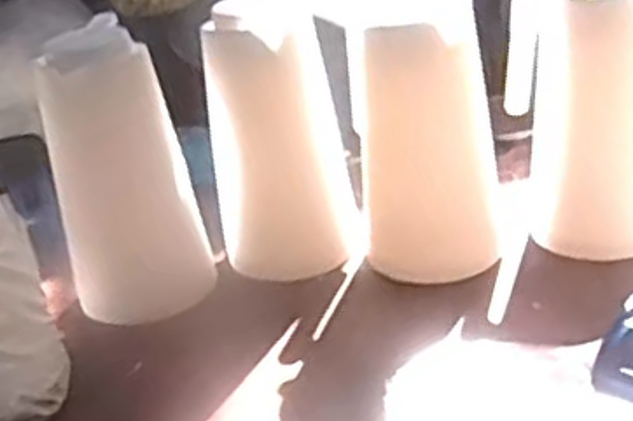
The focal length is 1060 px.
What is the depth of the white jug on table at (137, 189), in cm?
91.3
